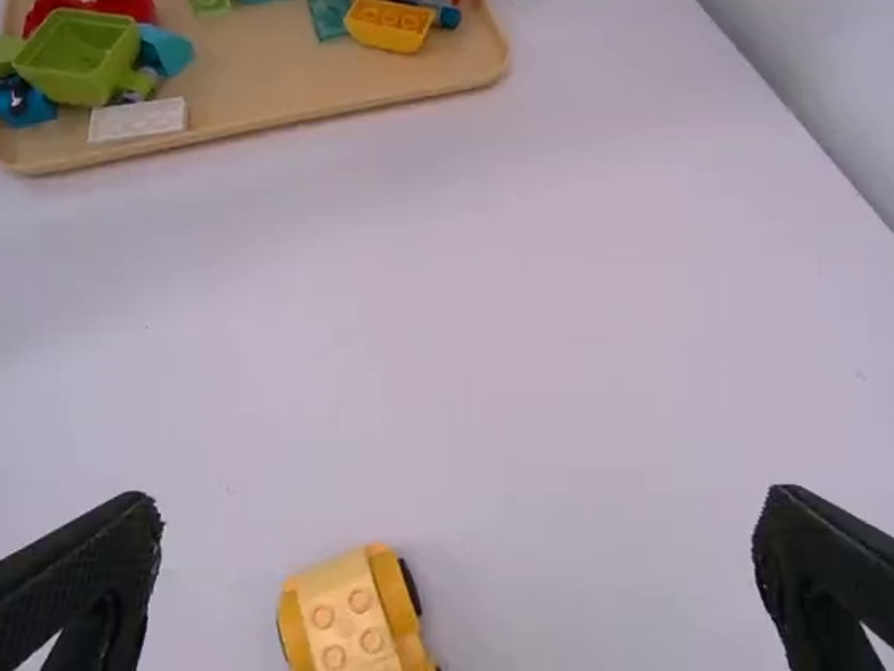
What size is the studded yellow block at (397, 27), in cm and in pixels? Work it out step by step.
Actual size ≈ 6.4 cm
Edge pixels: (345, 17), (427, 33)
Apparent size = sqrt((427 - 345)^2 + (33 - 17)^2) = 84 px
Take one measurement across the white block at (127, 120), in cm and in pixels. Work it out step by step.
Actual size ≈ 6.5 cm
Edge pixels: (89, 126), (186, 112)
Apparent size = sqrt((186 - 89)^2 + (126 - 112)^2) = 98 px
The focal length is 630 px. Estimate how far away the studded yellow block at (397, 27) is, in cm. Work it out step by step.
Distance = focal length * actual size / apparent size = 630 * 6.4 / 84 = 48.0 cm
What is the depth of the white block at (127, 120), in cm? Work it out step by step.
Distance = focal length * actual size / apparent size = 630 * 6.5 / 98 = 41.8 cm
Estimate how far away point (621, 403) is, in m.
0.348
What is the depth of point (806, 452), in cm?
33.4
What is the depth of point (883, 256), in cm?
40.4
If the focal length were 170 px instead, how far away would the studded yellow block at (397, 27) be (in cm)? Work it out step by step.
Distance = focal length * actual size / apparent size = 170 * 6.4 / 84 = 13.0 cm
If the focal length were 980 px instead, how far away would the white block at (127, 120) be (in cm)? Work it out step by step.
Distance = focal length * actual size / apparent size = 980 * 6.5 / 98 = 65.0 cm
